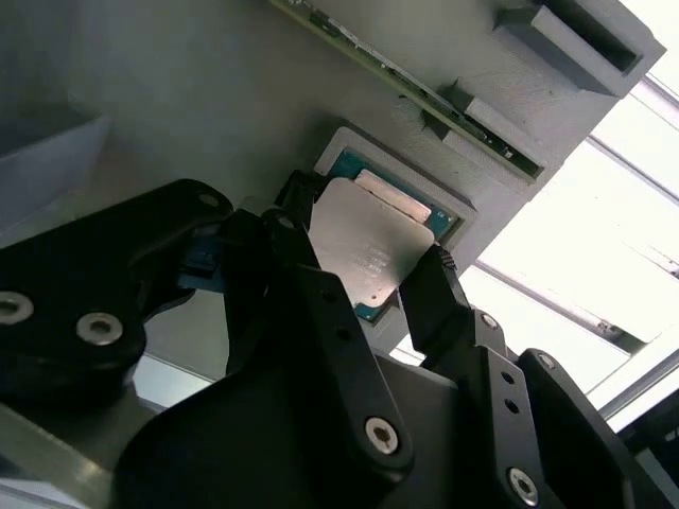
### Say the depth of pixel 607,388. Tell me briefly.
Roughly 20.9 cm.

### Is the cpu at 372,249 more distant from the camera than 20 cm?
No.

### Quick one: pixel 450,376 or pixel 425,158, which is farther out from the camera? Tell me briefly.
Pixel 425,158, by depth.

### Estimate the distance between the camera and pixel 470,240. Tell me briefly.
Close to 16.2 cm.

### i need the depth for pixel 242,90
Answer in a sentence.
That's 13.7 cm.

### How much distance separates the camera from pixel 617,339? Answer in a sentence.
It's 19.6 cm away.

